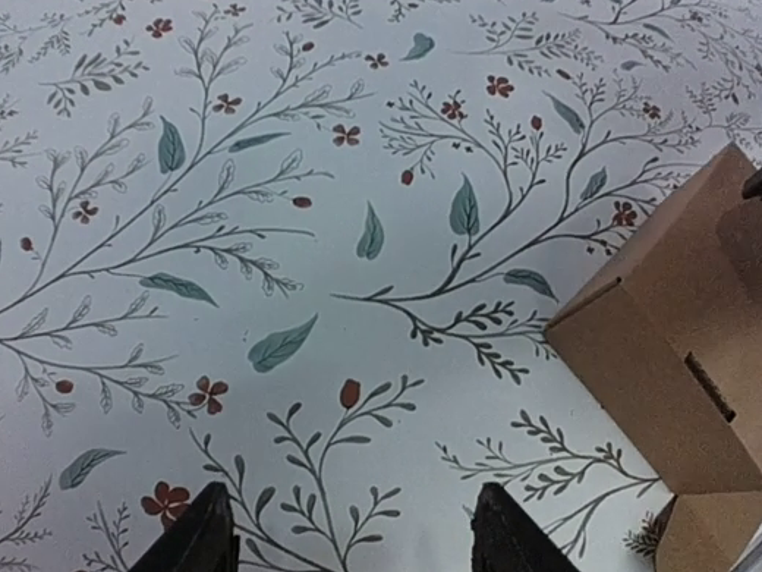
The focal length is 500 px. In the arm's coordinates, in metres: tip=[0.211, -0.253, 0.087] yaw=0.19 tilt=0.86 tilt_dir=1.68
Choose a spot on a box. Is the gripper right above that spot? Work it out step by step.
Box: at (695, 335)
Where the gripper would land: (333, 491)
Gap right in the picture ~ 0.118 m
Gap up in the picture ~ 0.043 m
Picture right, in the arm's axes = (cos(yaw), sin(yaw)) = (cos(0.19), sin(0.19)) = (0.982, 0.189)
Picture up, in the arm's axes = (-sin(yaw), cos(yaw)) = (-0.189, 0.982)
Move = gap right * picture right + gap up * picture up = 0.118 * (0.982, 0.189) + 0.043 * (-0.189, 0.982) = (0.108, 0.065) m
Target = tip + move = (0.211, -0.253) + (0.108, 0.065) = (0.319, -0.188) m
Distance to move = sqrt(0.108**2 + 0.065**2) = 0.126 m
Lined up (within 0.02 m)? 0.126 >= 0.02, so no
